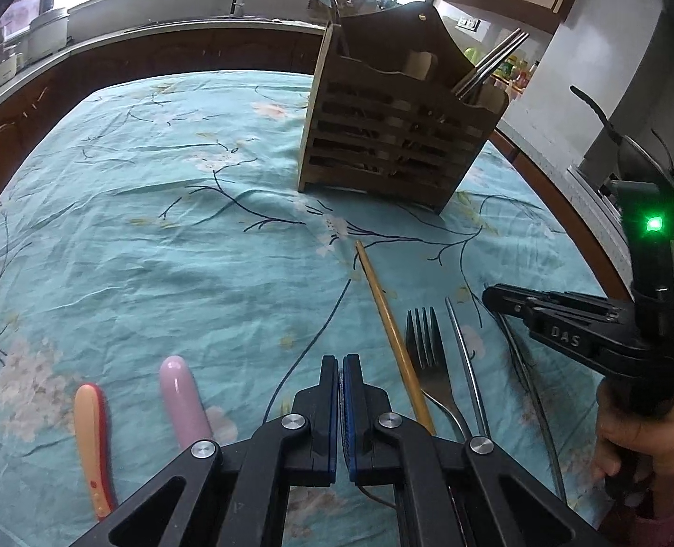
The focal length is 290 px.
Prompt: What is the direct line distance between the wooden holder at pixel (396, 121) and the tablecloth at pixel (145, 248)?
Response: 19.9 cm

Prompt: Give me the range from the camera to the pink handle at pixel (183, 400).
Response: 11.5 cm

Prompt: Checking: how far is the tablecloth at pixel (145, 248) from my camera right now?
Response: 16.3 cm

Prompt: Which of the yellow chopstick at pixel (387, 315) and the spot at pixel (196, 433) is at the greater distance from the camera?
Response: the yellow chopstick at pixel (387, 315)

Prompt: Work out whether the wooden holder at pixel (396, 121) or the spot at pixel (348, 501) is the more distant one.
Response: the wooden holder at pixel (396, 121)

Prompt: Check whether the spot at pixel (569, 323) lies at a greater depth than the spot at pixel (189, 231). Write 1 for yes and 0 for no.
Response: 0

